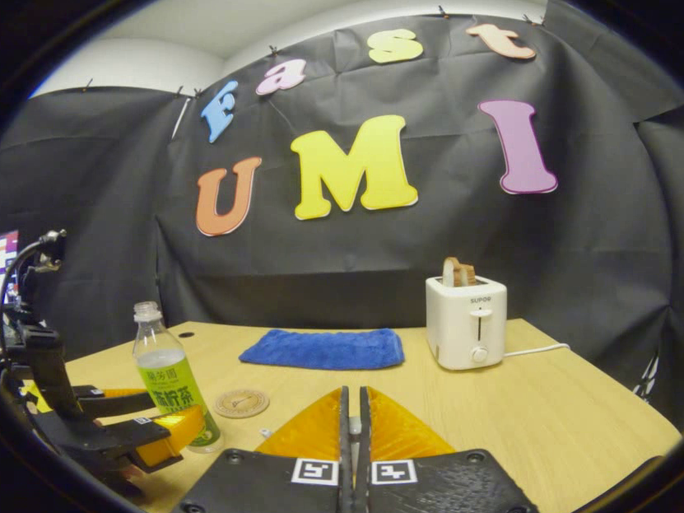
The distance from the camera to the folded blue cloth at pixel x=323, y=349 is 53.0 cm.
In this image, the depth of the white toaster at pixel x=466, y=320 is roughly 38.2 cm.
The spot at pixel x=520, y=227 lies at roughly 53.1 cm from the camera.
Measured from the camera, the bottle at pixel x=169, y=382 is 18.8 cm away.
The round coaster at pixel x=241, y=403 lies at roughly 32.6 cm from the camera.
